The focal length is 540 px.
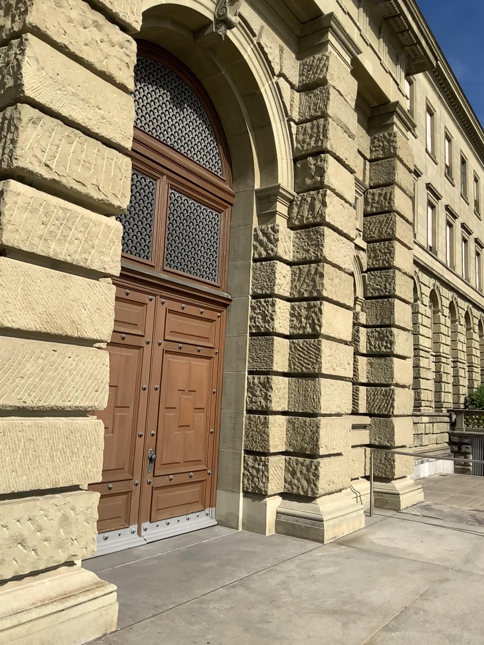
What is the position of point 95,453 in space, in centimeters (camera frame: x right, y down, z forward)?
(-105, 100, 388)

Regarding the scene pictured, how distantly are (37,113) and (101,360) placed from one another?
1751mm

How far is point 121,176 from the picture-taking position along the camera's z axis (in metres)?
4.07

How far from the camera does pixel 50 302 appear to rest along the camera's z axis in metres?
3.62

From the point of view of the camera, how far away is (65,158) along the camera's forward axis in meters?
3.72

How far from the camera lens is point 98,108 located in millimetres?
3977

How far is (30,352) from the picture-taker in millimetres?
3498

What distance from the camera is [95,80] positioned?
13.1ft

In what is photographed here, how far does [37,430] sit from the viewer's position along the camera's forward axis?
3.51 metres

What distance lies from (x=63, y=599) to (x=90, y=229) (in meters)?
2.52

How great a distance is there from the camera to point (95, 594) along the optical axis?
3.66 meters

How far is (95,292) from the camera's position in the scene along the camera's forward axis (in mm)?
3949

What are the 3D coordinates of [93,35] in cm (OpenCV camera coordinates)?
(-111, -212, 405)

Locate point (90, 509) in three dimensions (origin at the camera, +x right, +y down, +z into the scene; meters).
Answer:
(-1.06, 1.37, 3.79)
